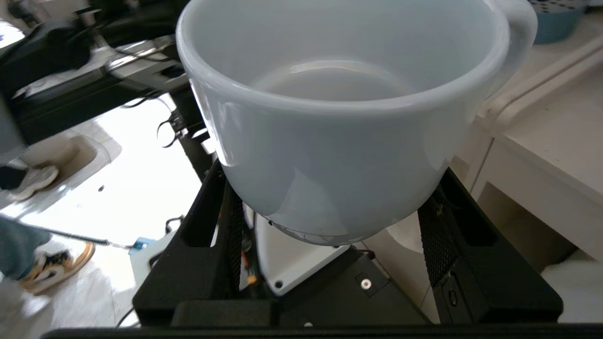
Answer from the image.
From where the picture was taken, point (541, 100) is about 375 millimeters away.
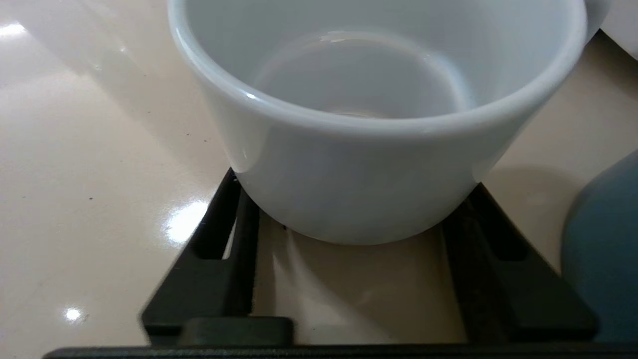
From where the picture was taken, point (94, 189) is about 111 millimeters away.
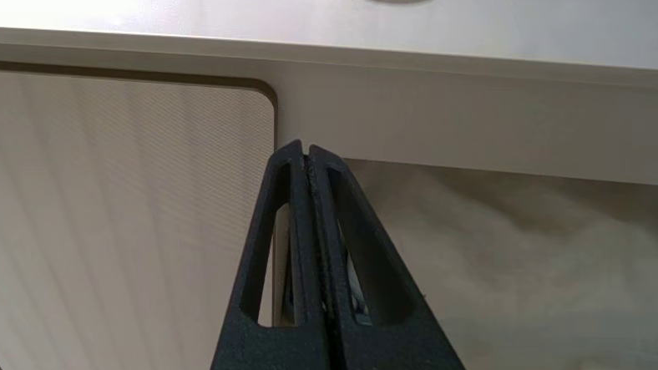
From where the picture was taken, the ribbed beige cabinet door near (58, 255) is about 552 millimeters away.
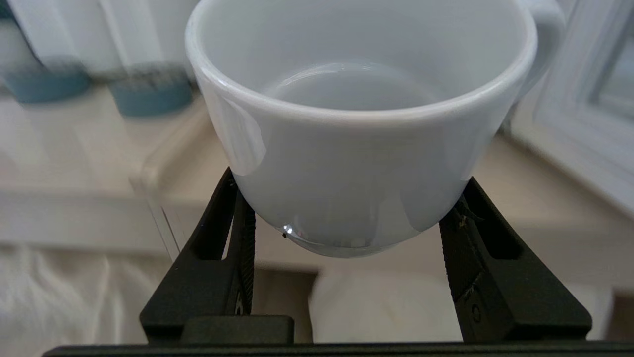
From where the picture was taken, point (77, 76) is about 575 millimeters away.
